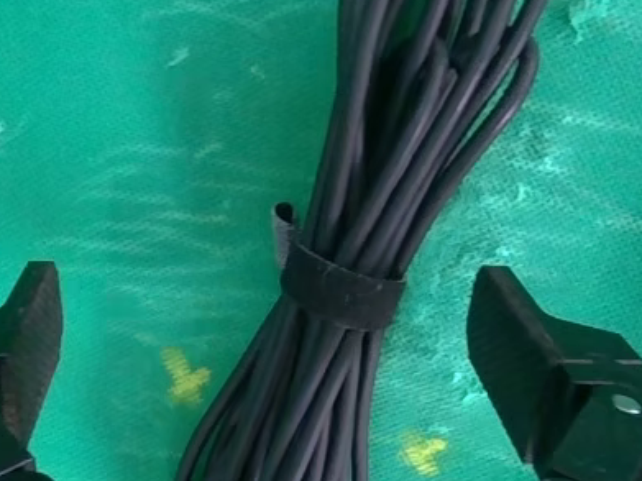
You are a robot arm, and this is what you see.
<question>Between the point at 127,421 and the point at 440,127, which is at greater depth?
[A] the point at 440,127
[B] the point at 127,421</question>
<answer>[B] the point at 127,421</answer>
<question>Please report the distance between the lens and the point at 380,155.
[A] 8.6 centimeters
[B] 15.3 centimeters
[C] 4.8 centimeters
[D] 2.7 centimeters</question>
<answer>[B] 15.3 centimeters</answer>
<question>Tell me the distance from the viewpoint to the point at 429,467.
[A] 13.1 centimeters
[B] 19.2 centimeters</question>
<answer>[B] 19.2 centimeters</answer>
